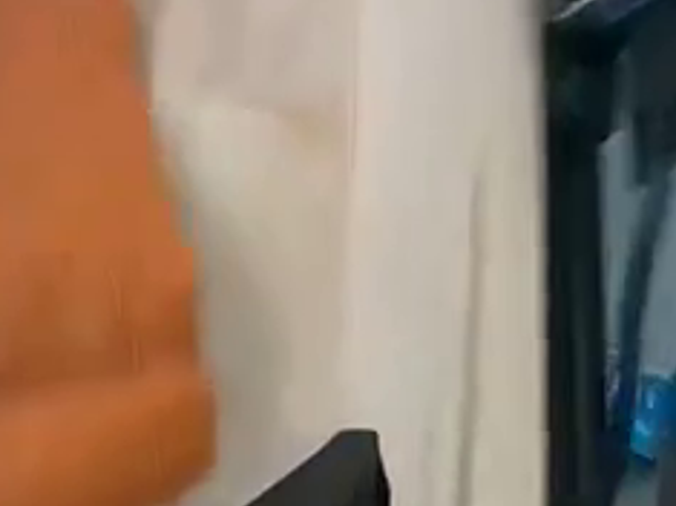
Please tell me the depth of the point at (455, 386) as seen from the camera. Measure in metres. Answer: 0.21 m.
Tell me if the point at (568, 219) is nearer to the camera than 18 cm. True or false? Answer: False.
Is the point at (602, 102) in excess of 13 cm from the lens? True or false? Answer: True.
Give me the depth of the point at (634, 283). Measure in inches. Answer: 9 in.
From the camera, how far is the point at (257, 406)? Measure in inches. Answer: 7 in.
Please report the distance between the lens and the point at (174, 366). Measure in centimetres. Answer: 18 cm.
